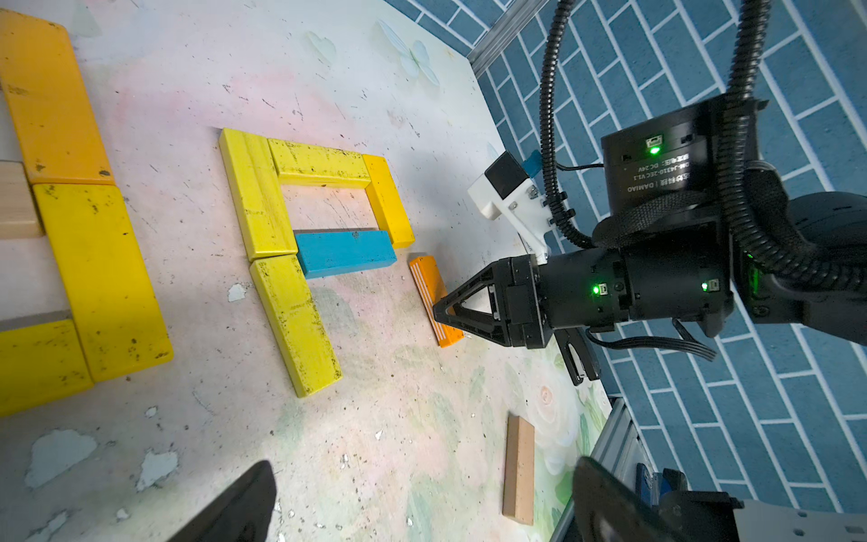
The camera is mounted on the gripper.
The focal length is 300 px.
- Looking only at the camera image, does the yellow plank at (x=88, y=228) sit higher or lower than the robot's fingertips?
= higher
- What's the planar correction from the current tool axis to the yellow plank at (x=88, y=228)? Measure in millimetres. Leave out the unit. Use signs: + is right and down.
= [-163, -47]
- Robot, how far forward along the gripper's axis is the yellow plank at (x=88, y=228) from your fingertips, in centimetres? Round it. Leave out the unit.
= 8
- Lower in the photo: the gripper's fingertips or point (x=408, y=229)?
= the gripper's fingertips
